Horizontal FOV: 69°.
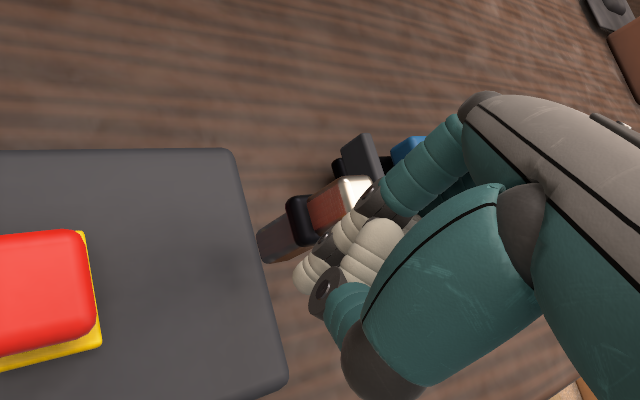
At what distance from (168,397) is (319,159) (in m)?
0.207

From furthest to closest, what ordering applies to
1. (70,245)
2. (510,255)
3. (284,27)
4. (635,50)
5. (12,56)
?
1. (635,50)
2. (284,27)
3. (12,56)
4. (70,245)
5. (510,255)

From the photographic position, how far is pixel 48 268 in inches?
6.82

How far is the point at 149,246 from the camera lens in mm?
226

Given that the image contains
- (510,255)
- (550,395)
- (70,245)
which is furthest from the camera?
(550,395)

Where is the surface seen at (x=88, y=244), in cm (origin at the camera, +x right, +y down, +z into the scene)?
(-10.5, 2.0, 21.1)

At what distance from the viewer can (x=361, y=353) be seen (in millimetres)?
90

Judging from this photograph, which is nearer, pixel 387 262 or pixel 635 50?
pixel 387 262

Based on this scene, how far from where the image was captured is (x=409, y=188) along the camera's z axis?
12.6cm

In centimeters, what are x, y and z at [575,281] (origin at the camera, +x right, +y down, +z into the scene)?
(3.3, 1.1, 6.1)

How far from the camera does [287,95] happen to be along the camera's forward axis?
368mm

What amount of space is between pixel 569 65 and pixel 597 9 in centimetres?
23.2

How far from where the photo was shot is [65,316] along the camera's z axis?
17.1 cm

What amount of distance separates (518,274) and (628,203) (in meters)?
0.019

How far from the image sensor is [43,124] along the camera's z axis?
0.841ft

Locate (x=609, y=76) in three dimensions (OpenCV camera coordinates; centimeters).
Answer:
(51.2, -21.8, 82.4)

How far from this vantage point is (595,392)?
6.1 centimetres

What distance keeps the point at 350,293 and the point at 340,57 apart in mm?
345

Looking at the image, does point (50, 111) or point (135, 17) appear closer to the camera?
point (50, 111)

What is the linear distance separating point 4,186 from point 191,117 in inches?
5.16

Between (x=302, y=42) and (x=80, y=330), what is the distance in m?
0.300

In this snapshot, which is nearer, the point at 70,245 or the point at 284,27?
the point at 70,245

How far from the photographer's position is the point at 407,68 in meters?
0.476
